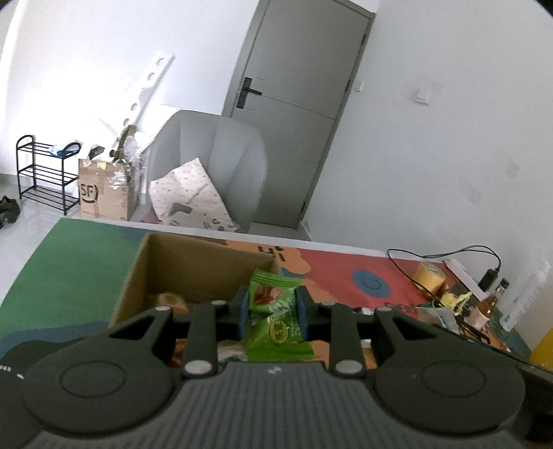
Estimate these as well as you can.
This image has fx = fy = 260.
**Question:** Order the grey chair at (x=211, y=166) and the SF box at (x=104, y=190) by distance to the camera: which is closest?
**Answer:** The grey chair

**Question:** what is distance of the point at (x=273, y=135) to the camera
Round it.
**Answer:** 185 cm

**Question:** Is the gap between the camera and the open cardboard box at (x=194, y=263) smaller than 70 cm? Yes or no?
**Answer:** Yes

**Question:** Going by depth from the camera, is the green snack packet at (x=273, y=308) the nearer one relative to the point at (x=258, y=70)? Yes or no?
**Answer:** Yes

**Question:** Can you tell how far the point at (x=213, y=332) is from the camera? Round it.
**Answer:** 8 cm

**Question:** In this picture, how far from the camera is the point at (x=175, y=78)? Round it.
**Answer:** 145 cm

